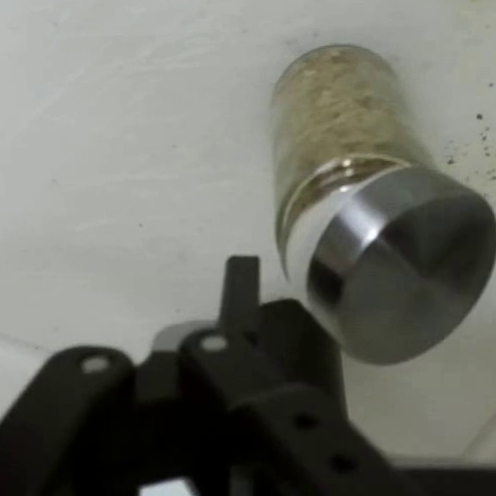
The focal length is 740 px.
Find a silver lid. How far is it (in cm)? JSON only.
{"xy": [405, 253], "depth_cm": 15.0}
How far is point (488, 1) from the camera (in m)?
0.222
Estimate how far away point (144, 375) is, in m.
0.121
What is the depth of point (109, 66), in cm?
23.4
